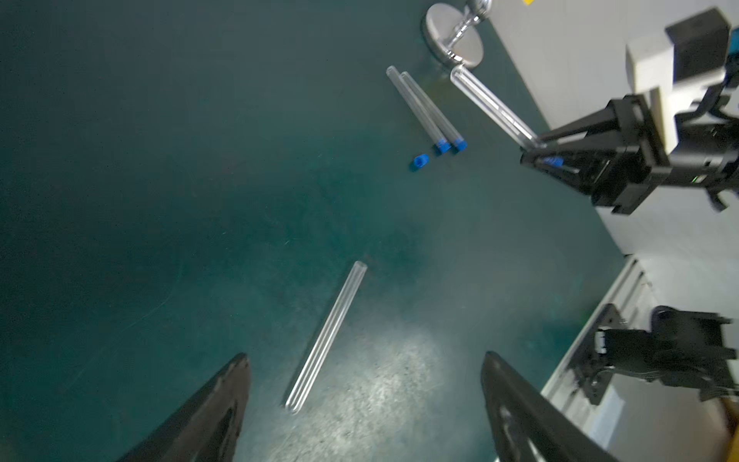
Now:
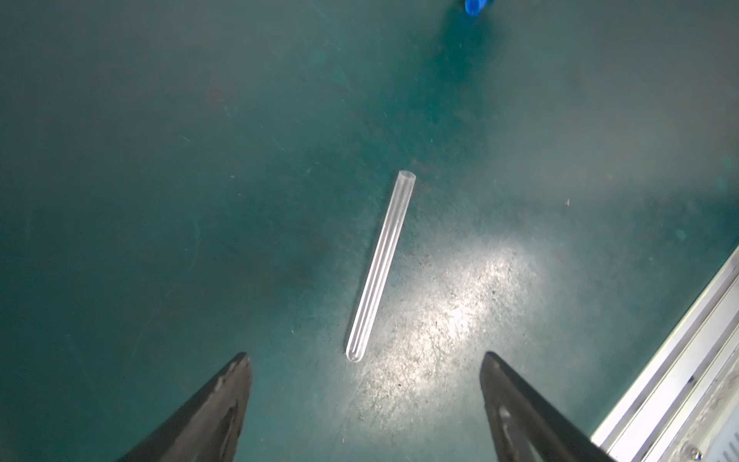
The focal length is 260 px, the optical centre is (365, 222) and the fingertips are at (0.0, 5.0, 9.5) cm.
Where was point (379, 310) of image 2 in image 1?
[321, 368]
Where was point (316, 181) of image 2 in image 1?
[290, 252]
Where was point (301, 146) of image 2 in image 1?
[285, 223]
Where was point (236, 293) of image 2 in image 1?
[199, 333]
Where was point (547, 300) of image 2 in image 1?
[443, 381]
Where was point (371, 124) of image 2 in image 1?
[340, 220]
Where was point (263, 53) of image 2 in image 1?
[272, 148]
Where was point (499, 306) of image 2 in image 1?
[408, 380]
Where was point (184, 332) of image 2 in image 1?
[138, 362]
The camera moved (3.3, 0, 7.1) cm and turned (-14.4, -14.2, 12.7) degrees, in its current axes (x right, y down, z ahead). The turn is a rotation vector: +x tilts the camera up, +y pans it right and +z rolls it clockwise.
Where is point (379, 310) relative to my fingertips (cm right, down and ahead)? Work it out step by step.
Same point in image 1: (321, 368)
Lens distortion: small, but non-square pixels can throw off triangulation
Depth ~ 21.7 cm
Right of the camera ~ 1.2 cm
Down from the camera ~ 6.9 cm
From the fingertips = (right, down, depth) - fingertips = (1.2, 6.9, 21.7) - (0.0, 5.0, 9.5) = (1.2, 1.9, 12.2) cm
Between the fingers? no
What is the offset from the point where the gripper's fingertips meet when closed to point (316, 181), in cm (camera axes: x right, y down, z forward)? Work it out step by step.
Same point in image 1: (290, 252)
Lens distortion: small
Corrected for the turn = (290, 252) rotated by (14.4, 14.2, -12.7) degrees = (357, 195)
Disparity in x = 357 - 316 = 41 px
Pixels from centre = 357 - 365 = -8 px
Depth = (focal length * move right - pixels from centre * move ahead) / disparity = (260 * 3.3 - (-8) * 7.1) / 41 = (858 - (-56.8)) / 41 = 914.8 / 41 = 22.3 cm
Right of the camera ~ -4.2 cm
Down from the camera ~ -3.3 cm
From the fingertips = (right, down, depth) - fingertips = (-4.2, -3.3, 22.3) - (0.0, 5.0, 9.5) = (-4.2, -8.3, 12.8) cm
Between the fingers? no
